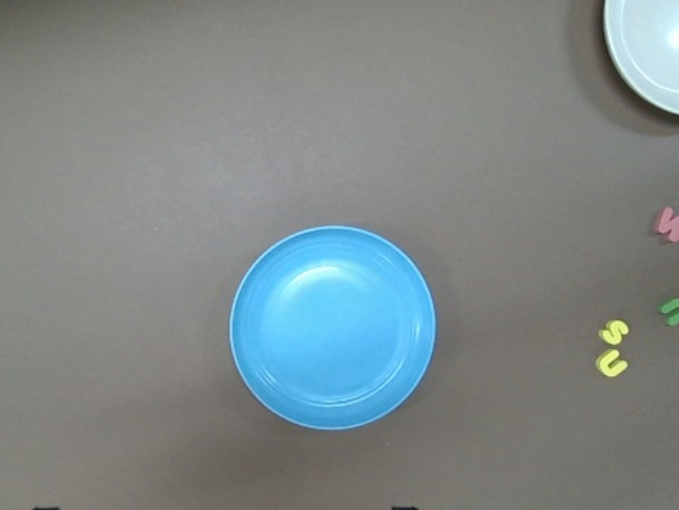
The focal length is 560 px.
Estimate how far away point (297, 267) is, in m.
0.543
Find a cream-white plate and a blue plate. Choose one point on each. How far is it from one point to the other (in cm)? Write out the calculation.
Cream-white plate: pixel (662, 0), depth ~ 51.7 cm
Blue plate: pixel (333, 323), depth ~ 55.0 cm
Gap across the image ~ 42.9 cm
Depth gap = 55.0 - 51.7 = 3.3 cm
Distance = sqrt(gap across the image**2 + depth gap**2) = sqrt(42.9**2 + 3.3**2) = 43.0 cm
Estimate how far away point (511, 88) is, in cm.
53.2
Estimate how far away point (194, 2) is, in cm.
52.8
